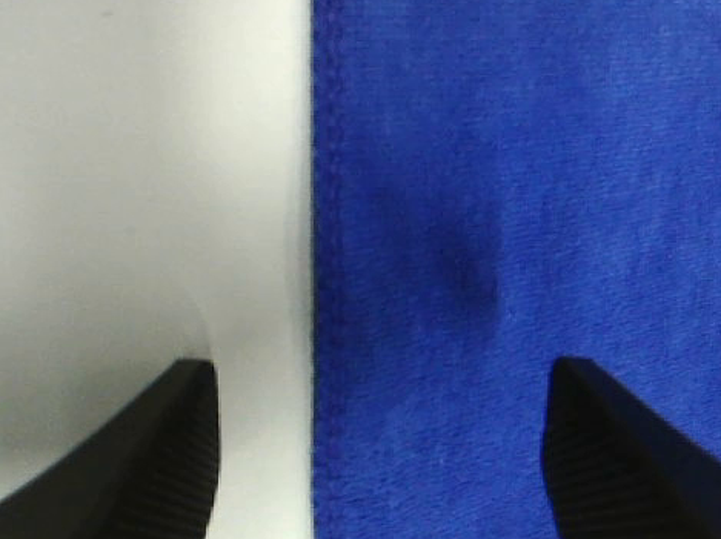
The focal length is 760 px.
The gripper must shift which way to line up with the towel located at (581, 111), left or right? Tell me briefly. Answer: The towel located at (581, 111)? right.
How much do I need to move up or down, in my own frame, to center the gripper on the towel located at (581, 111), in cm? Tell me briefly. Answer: Estimate: 3.9 cm up.
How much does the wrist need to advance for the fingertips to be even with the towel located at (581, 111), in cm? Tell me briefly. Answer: 4.5 cm more.
